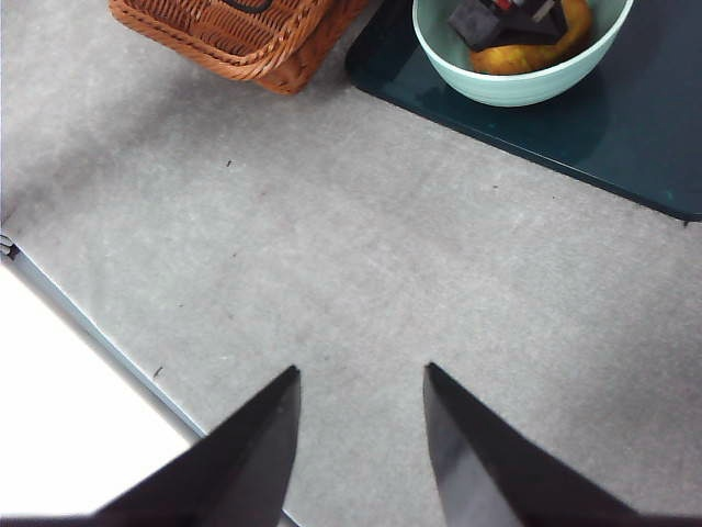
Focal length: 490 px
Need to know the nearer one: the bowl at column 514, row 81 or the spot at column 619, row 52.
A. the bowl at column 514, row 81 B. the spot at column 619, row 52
A
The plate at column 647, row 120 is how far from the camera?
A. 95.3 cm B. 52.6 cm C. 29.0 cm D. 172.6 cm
C
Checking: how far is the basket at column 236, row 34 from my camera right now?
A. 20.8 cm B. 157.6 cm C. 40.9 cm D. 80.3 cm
C
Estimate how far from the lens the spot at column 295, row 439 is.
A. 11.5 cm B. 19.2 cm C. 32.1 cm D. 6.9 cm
A
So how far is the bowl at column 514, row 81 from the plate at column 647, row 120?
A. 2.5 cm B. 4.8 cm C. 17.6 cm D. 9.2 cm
D
